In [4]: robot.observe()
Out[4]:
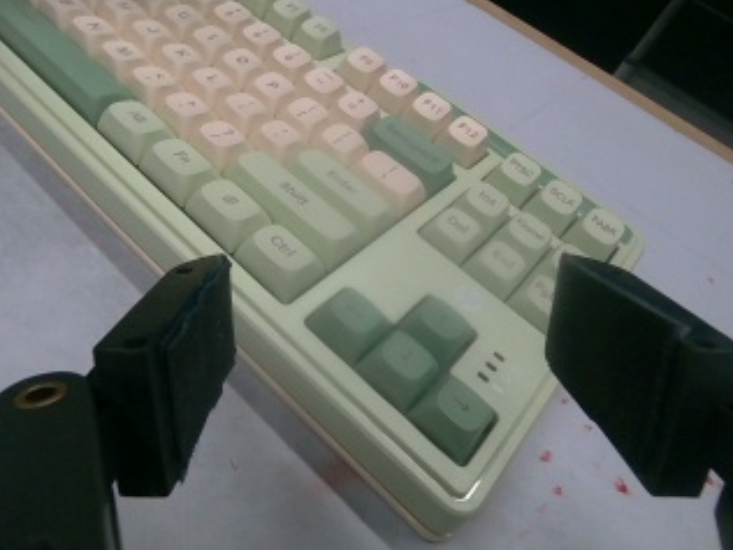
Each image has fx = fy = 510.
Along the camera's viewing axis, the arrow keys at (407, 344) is 14.0cm out.
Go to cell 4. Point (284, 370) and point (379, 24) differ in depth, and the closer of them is point (284, 370).
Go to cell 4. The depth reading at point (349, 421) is 13.3cm.
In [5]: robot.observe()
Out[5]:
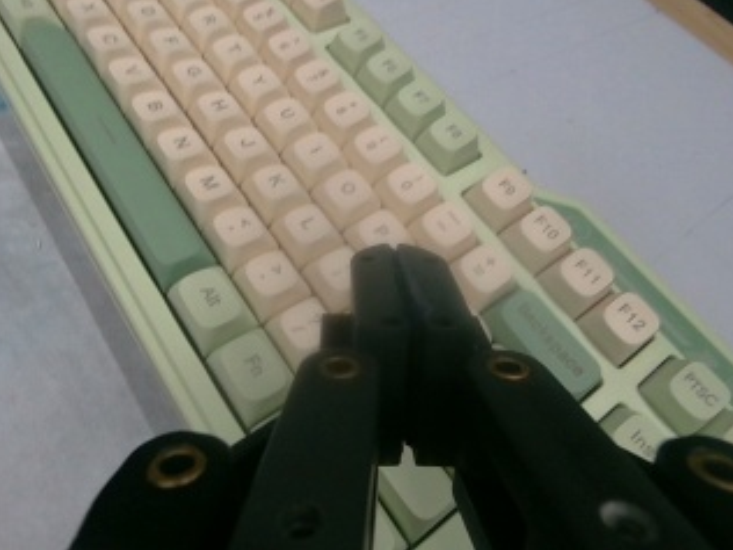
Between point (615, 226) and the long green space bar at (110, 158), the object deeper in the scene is point (615, 226).
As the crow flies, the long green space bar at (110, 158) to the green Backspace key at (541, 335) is 14.3cm.
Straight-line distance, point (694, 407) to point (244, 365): 12.7cm.
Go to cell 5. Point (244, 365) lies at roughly 13.3cm from the camera.
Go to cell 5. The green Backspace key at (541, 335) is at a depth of 15.0cm.
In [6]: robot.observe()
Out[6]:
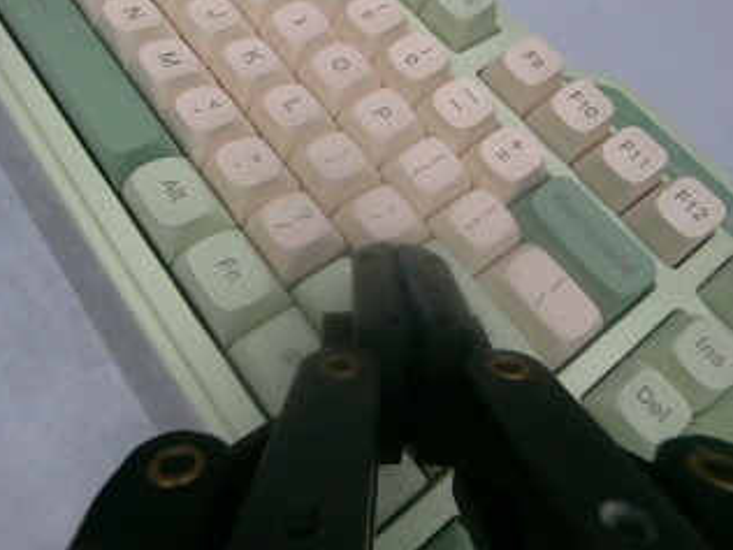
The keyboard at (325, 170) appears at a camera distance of 12.0cm.
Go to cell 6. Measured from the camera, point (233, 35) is 13.5cm away.
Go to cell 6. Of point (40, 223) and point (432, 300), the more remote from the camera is point (40, 223).
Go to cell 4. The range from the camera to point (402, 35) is 34.6cm.
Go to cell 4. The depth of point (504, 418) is 14.2cm.
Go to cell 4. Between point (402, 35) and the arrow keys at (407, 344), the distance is 27.6cm.
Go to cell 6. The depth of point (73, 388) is 11.6cm.
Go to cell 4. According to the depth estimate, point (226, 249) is 15.2cm from the camera.
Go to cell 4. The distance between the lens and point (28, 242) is 15.6cm.
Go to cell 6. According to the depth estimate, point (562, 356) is 11.4cm from the camera.
